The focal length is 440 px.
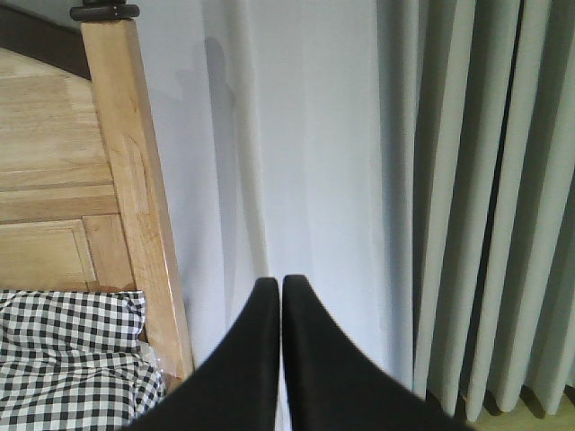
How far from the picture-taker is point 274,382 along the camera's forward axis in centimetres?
7.6

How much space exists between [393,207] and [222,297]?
15.56 inches

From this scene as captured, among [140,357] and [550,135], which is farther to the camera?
[550,135]

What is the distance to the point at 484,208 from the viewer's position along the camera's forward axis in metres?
0.925

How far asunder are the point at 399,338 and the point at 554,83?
62.4 centimetres

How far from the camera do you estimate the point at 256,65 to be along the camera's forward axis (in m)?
0.711

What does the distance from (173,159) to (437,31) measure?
541 millimetres

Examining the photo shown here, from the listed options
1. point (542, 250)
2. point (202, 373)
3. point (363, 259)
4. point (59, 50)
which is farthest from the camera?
point (542, 250)

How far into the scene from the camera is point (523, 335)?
105.7cm

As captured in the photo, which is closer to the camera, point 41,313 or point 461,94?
point 41,313

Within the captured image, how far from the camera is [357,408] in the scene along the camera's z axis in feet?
0.207

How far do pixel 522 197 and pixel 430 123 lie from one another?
0.962ft

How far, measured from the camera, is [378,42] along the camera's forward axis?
764 mm

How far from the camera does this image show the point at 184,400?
66 millimetres

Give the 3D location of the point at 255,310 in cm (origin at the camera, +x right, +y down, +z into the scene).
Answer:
(-0.5, 2.5, 9.8)

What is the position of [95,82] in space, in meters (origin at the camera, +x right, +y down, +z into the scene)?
(-0.257, -0.159, 0.630)

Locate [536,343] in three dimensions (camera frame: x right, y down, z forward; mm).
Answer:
(648, 372, 1132)

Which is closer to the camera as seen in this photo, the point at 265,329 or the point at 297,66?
the point at 265,329

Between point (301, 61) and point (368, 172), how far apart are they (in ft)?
0.753

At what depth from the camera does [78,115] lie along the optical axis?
66.3cm

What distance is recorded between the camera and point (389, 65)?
32.84 inches

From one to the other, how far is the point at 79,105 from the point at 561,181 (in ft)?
2.991

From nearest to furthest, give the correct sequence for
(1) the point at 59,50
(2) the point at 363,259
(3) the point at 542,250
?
(1) the point at 59,50, (2) the point at 363,259, (3) the point at 542,250
